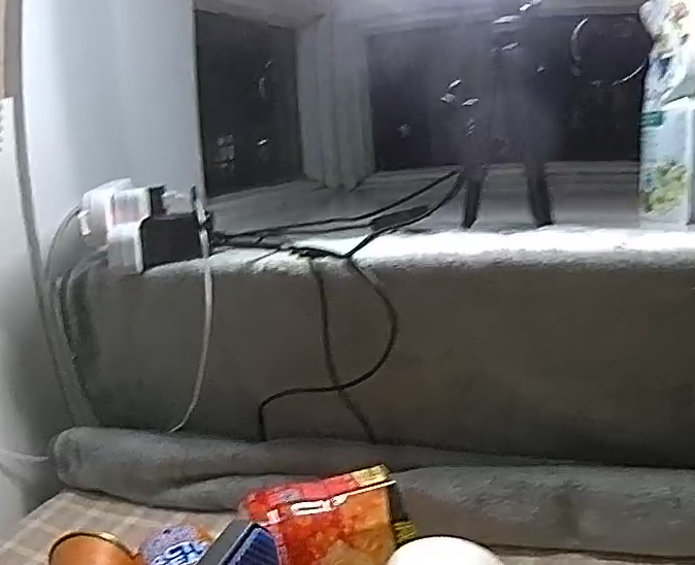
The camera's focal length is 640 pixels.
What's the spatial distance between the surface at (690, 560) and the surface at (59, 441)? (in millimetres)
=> 566mm
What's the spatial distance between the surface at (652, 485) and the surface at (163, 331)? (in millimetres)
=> 420mm
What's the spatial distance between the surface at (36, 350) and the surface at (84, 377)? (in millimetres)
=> 74mm
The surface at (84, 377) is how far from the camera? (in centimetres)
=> 62.3cm
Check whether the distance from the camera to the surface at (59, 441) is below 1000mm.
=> yes
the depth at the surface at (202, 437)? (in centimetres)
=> 53.5cm
